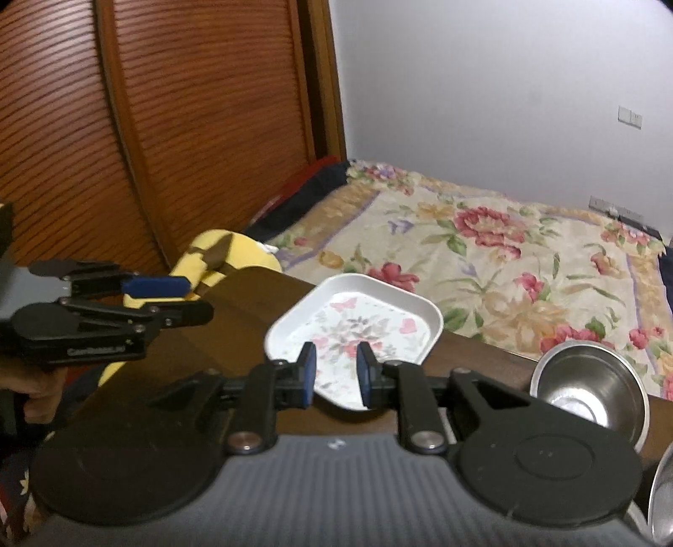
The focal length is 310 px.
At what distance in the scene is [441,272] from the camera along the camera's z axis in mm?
806

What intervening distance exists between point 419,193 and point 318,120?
50.6 cm

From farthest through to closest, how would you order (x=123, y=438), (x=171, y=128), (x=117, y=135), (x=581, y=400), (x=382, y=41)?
(x=382, y=41) → (x=171, y=128) → (x=117, y=135) → (x=581, y=400) → (x=123, y=438)

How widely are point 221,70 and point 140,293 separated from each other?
86.1cm

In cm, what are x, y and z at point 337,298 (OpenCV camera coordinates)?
(-0.1, 2.6, 36.7)

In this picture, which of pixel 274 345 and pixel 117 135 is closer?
pixel 274 345

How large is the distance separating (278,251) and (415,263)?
395 mm

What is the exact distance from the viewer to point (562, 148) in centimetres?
138.1

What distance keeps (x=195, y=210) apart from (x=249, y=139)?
0.984ft

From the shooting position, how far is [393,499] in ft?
0.14

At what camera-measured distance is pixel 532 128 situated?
56.37 inches

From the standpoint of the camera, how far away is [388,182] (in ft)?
4.07

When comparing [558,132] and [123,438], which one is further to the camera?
[558,132]

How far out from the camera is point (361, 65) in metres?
1.78

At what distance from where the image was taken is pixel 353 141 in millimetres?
2203

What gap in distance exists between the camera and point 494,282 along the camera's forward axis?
29.51 inches

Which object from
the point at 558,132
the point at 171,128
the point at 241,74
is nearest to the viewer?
the point at 171,128

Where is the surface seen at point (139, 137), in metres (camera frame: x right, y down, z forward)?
(-0.511, -0.356, 0.622)

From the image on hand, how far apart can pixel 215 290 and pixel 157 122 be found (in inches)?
22.69

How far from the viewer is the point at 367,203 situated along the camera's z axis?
1.12 m

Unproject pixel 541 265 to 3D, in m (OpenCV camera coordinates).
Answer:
(0.599, -0.032, 0.779)

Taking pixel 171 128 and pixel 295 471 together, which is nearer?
pixel 295 471

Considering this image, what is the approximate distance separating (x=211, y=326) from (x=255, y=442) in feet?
1.10
